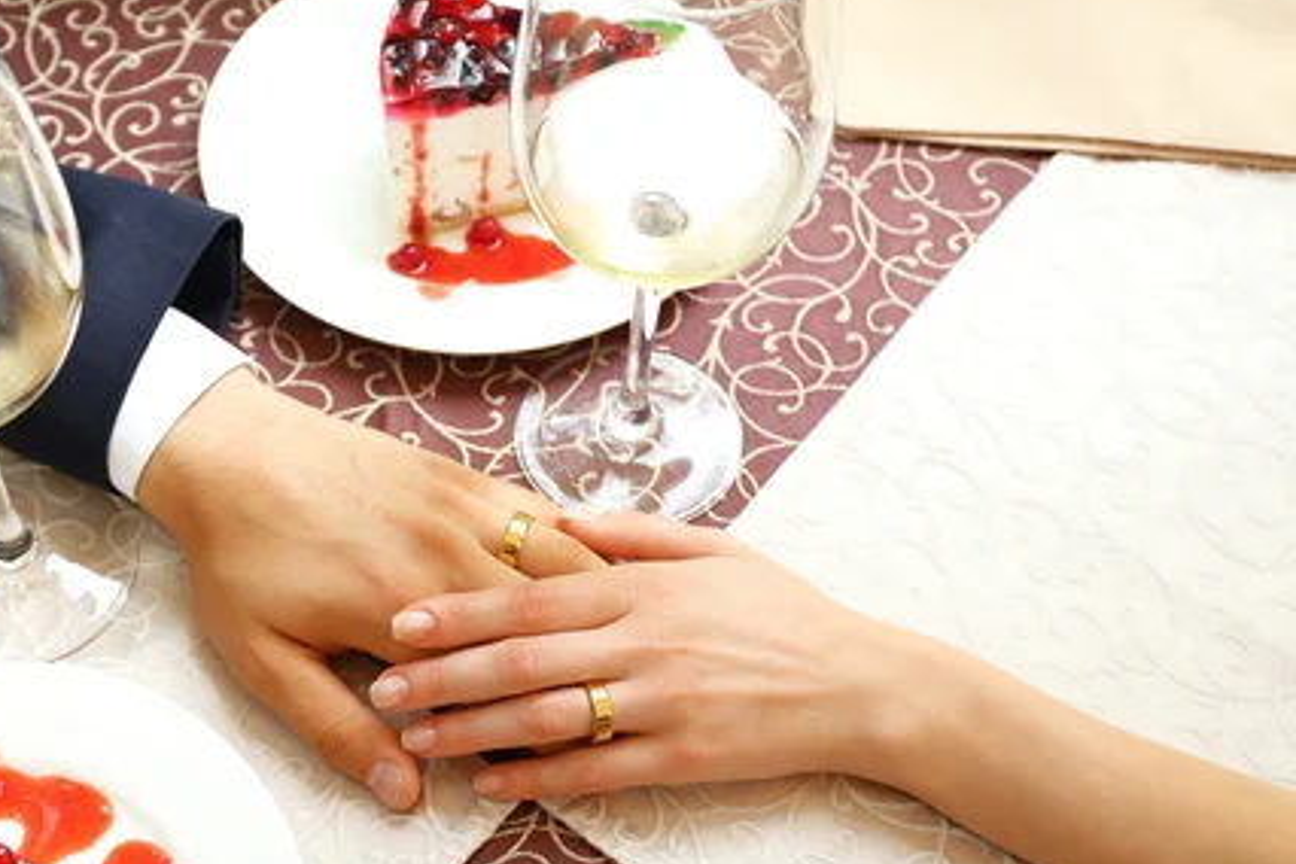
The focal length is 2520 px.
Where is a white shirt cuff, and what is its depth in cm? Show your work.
Location: (165, 393)
Edges: (111, 482), (205, 327)
Size in the image = sqrt((205 - 111)**2 + (482 - 327)**2) = 181 px
Real size ~ 6.4 cm
Depth = focal length * real size / size in the image = 2520 * 6.4 / 181 = 89.1 cm
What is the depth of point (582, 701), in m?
0.805
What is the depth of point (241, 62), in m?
0.990
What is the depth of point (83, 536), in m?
0.888
